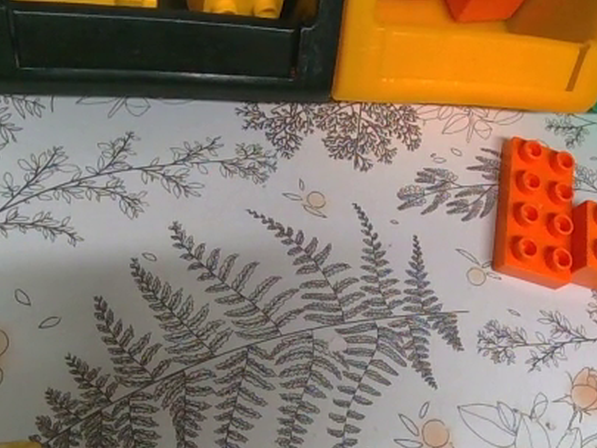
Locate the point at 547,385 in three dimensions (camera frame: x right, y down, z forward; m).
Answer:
(0.100, 0.065, 0.223)

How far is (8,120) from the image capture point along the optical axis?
0.214m

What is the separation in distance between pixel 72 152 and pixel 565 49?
0.198 metres

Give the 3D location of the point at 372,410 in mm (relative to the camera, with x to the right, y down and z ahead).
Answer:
(27, 67, 203)

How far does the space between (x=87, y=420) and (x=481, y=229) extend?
0.169 m

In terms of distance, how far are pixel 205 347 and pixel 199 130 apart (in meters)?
0.086

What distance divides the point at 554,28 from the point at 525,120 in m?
0.042

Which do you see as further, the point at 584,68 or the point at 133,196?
the point at 584,68

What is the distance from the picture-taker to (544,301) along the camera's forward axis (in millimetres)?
238

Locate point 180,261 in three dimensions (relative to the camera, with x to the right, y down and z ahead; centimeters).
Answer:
(-4.2, 1.4, 20.8)

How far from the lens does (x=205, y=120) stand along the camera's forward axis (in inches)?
9.18

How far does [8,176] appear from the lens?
0.206 m

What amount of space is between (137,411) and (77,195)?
0.261ft

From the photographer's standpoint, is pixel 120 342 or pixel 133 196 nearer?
pixel 120 342

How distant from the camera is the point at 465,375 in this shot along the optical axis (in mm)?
217

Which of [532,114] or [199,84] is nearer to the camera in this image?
[199,84]

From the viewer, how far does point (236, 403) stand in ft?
0.636

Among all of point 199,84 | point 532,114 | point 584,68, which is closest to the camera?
point 199,84

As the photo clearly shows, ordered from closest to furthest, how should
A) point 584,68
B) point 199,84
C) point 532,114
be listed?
point 199,84 < point 584,68 < point 532,114

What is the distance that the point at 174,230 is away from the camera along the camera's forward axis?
0.697 ft

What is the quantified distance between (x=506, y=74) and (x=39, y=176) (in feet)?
0.599

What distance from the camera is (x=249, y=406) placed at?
194 mm

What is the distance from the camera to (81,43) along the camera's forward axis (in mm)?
189
